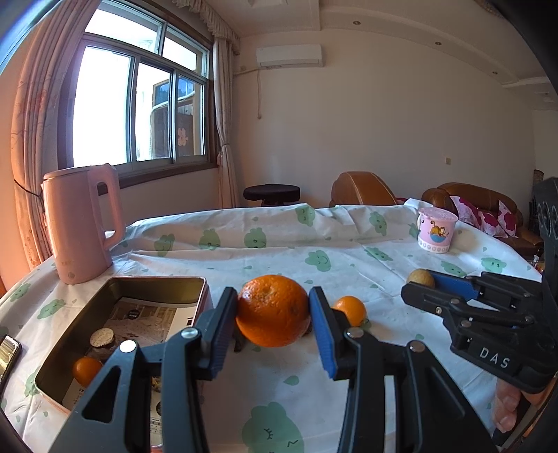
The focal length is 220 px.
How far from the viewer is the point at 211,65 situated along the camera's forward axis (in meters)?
1.788

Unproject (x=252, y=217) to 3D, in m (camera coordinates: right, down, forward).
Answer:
(-0.043, -0.045, 0.451)

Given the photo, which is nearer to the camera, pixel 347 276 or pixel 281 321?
pixel 281 321

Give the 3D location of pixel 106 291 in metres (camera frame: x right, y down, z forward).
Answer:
(-0.222, 0.071, 0.215)

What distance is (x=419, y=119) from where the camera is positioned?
1903 millimetres

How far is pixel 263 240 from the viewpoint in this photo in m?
0.426

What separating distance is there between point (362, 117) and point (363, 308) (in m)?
2.595

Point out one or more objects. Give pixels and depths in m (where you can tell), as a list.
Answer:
- pink kettle (82,223)
- pink cup (437,230): 0.361 m
- small orange (351,310)
- yellowish-brown fruit (420,278): 0.136 m
- open metal tin (115,314): 0.218 m
- worktop (349,265): 0.348 m

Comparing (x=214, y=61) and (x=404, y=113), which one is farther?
(x=404, y=113)

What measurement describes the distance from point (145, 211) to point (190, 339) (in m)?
1.526

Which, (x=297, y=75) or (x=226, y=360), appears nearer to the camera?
(x=226, y=360)

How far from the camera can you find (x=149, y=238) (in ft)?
1.304

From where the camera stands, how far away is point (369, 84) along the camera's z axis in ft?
6.210

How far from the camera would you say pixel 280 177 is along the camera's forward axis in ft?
8.410

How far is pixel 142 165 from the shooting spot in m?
1.277

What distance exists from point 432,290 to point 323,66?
2.838m

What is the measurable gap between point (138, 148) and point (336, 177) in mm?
2123

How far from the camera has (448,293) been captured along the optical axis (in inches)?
4.16
